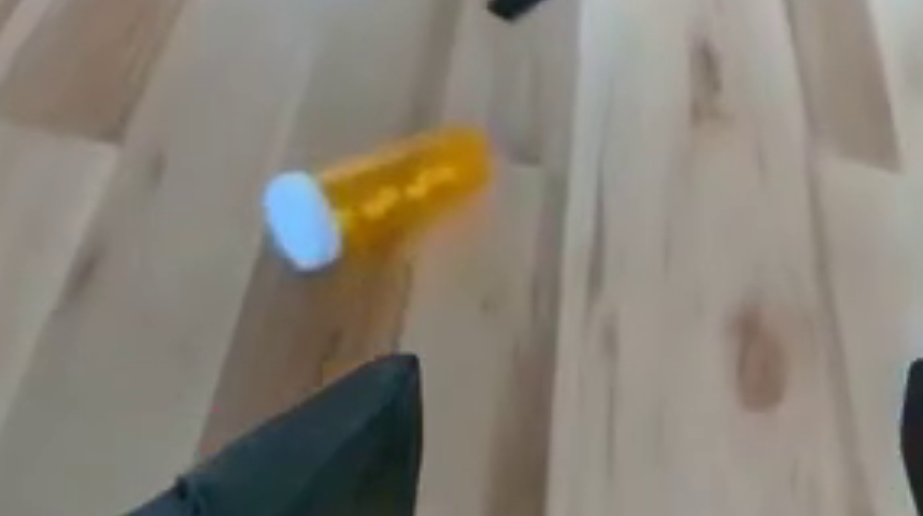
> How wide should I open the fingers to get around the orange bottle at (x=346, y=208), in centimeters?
2.8 centimetres
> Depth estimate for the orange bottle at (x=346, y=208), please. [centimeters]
It's 28.9 centimetres away.
